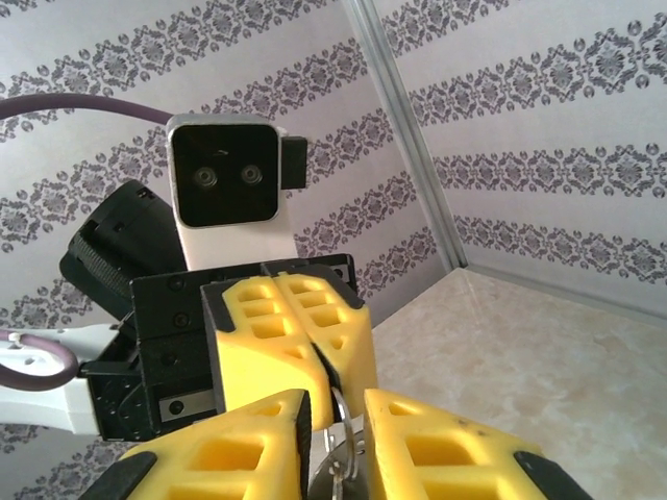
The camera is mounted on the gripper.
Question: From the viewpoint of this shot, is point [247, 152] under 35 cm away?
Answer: yep

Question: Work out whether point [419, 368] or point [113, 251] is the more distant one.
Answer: point [419, 368]

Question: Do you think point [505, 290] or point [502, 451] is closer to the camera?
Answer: point [502, 451]

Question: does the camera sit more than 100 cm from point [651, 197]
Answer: nope

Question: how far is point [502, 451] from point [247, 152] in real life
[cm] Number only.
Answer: 14.1

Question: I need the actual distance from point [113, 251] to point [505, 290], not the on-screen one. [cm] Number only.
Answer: 68.3

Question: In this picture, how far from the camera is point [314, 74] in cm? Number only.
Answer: 73.4

